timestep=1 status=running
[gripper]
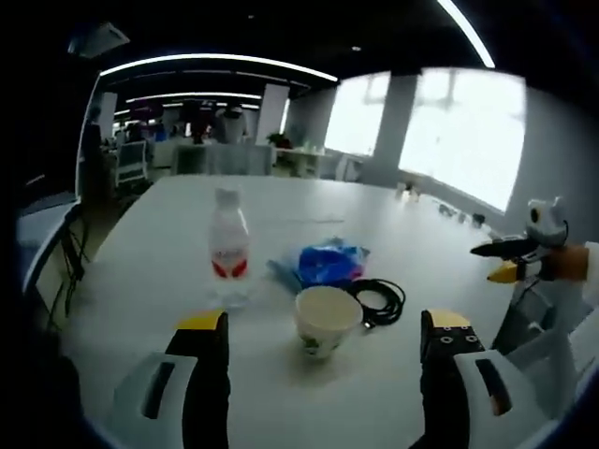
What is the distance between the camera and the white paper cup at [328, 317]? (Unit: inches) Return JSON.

{"value_in": 7.6}

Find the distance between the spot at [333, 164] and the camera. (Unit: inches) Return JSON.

{"value_in": 123.2}

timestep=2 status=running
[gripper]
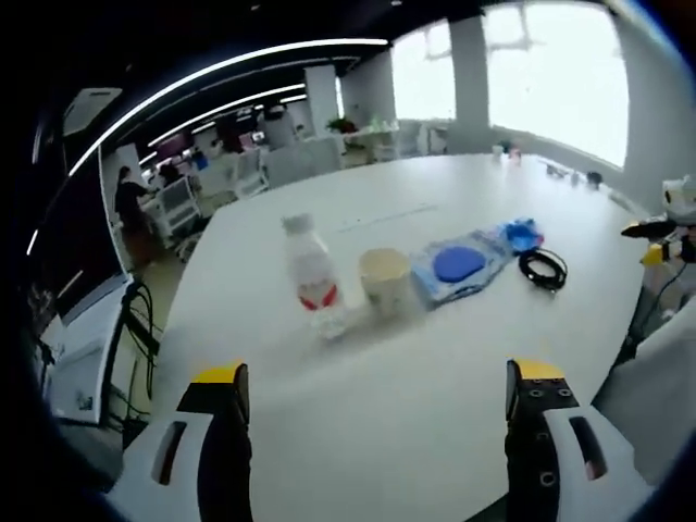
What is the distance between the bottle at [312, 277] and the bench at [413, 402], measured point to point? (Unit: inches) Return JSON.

{"value_in": 7.0}

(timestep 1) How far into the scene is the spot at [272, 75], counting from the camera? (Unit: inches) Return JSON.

{"value_in": 146.2}

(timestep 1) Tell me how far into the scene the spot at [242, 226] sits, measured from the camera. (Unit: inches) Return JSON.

{"value_in": 9.0}

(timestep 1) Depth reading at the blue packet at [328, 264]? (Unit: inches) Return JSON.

{"value_in": 14.8}

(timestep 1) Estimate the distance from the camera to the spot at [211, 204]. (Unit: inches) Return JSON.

{"value_in": 23.2}

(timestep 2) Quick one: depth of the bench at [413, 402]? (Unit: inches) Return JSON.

{"value_in": 8.8}

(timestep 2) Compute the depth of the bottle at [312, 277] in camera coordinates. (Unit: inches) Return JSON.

{"value_in": 9.4}

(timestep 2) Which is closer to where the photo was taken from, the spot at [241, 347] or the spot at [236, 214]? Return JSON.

{"value": "spot at [241, 347]"}

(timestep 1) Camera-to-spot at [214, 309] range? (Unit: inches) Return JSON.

{"value_in": 9.9}

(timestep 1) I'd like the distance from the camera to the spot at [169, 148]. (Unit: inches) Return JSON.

{"value_in": 133.4}

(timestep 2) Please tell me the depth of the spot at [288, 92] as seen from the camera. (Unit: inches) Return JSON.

{"value_in": 166.3}

